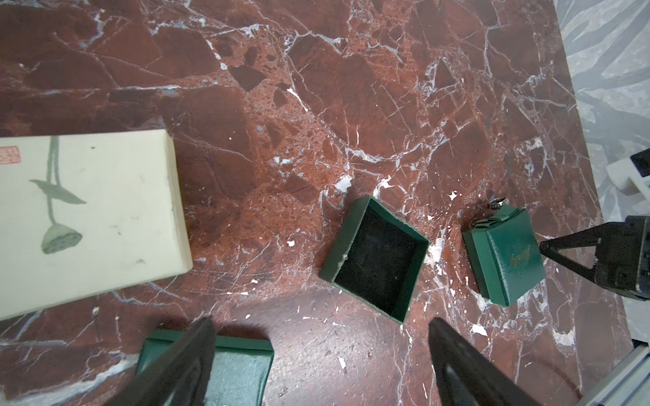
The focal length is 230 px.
Seen from the camera, of the spot at (85, 68) and the spot at (512, 335) the further one is the spot at (512, 335).
From the viewpoint of this photo, the spot at (421, 76) is 30.1 cm away.
Between the spot at (219, 347) and the spot at (461, 299), the one closer to the camera is the spot at (219, 347).
The distance between the lens and the spot at (127, 351) is 15.5 cm.
The scene depth at the spot at (532, 244) is 28.1 cm.
The vector from the spot at (85, 68) to the spot at (512, 335) has a length of 51.6 cm.
The distance from the spot at (219, 347) to the spot at (421, 76) is 35.1 cm.
